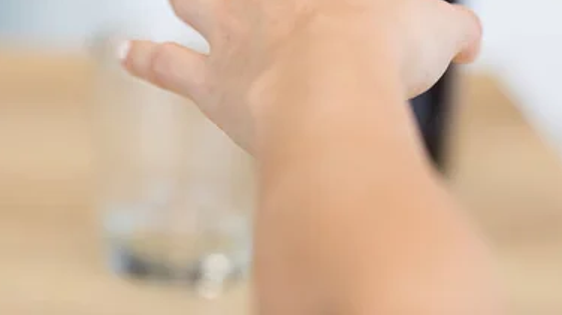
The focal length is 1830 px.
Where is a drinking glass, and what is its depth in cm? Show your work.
Pixel: (168, 184)
Edges: (102, 38), (215, 294)
Span in the image = sqrt((215 - 102)**2 + (294 - 38)**2) = 280 px
Real span ~ 13.0 cm
Distance = focal length * real span / span in the image = 1830 * 13.0 / 280 = 85.0 cm
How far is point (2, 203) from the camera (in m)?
0.89
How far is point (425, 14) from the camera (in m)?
0.62
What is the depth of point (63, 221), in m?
0.88
